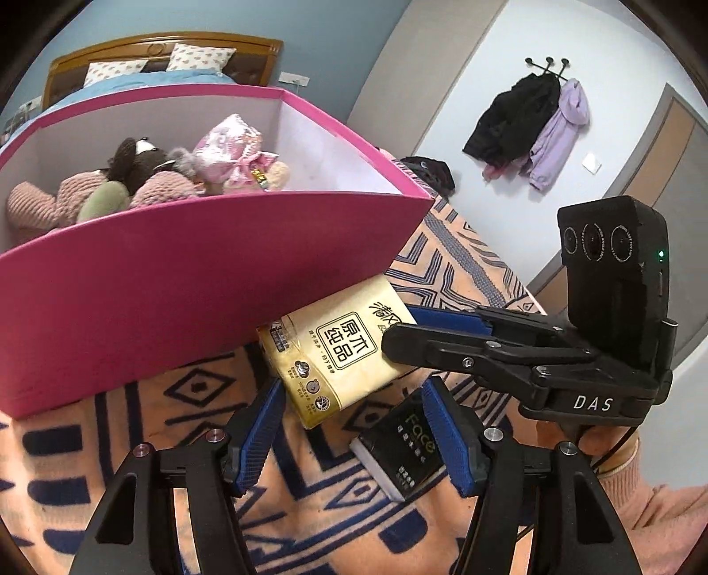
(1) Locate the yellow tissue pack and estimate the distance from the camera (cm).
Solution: x=340, y=345, 12.6 centimeters
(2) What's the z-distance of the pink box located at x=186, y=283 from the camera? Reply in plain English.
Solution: Depth: 9.0 centimeters.
